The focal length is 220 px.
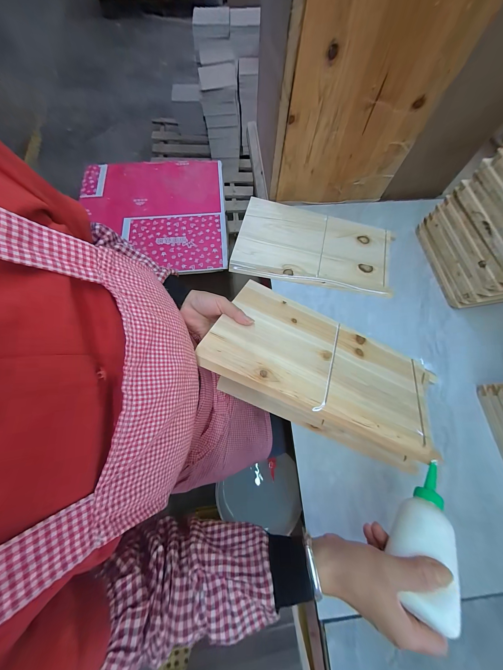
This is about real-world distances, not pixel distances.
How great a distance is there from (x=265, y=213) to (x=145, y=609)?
67.5 cm

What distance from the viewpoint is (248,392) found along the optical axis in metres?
0.41

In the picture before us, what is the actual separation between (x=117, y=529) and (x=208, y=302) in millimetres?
285

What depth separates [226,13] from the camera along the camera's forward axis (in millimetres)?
1152

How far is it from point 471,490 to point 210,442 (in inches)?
18.40

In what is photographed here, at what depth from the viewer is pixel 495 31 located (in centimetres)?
37.5

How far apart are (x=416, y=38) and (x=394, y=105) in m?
0.08

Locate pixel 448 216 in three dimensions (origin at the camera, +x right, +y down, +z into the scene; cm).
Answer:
(43.1, -26.0, 48.0)

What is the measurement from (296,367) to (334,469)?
0.20 m

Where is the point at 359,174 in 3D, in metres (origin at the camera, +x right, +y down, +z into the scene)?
(0.263, -0.391, 0.532)

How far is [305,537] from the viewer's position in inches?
10.62

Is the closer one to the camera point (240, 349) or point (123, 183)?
point (240, 349)

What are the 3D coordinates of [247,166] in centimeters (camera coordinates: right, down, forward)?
(-2.9, -122.7, 159.2)

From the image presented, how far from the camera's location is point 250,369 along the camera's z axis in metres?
0.32

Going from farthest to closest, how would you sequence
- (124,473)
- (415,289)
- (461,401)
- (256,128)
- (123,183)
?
(123,183), (256,128), (415,289), (461,401), (124,473)

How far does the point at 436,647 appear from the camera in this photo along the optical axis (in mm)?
210

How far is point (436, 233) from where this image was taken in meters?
0.51

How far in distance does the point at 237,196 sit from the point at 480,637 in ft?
5.83

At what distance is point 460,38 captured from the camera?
0.34 m

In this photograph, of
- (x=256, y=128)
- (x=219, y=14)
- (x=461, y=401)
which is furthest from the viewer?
(x=219, y=14)

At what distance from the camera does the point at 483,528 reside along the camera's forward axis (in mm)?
350

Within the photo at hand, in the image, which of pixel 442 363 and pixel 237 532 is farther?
pixel 442 363

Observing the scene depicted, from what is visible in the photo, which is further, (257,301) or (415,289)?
(415,289)
